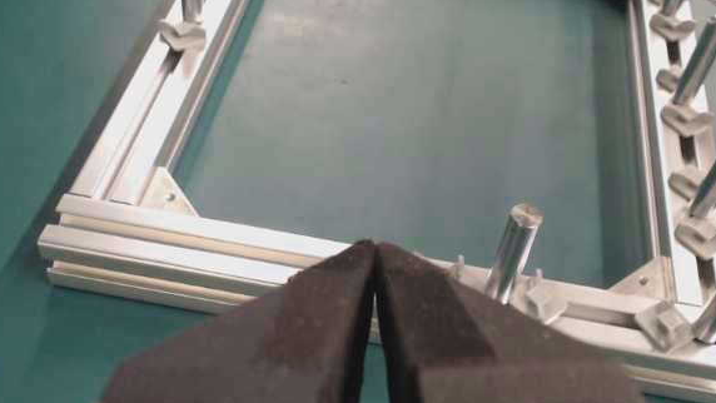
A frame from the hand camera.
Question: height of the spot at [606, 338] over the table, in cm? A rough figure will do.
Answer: 2 cm

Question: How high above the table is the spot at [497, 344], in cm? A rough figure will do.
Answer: 23 cm

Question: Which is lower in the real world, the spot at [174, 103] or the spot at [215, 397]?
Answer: The spot at [174, 103]

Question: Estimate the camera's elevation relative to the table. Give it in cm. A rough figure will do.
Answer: 29 cm

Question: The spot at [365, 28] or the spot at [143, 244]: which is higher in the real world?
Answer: The spot at [143, 244]

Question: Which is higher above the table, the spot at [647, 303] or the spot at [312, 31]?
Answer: The spot at [647, 303]

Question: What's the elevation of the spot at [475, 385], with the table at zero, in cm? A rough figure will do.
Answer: 23 cm

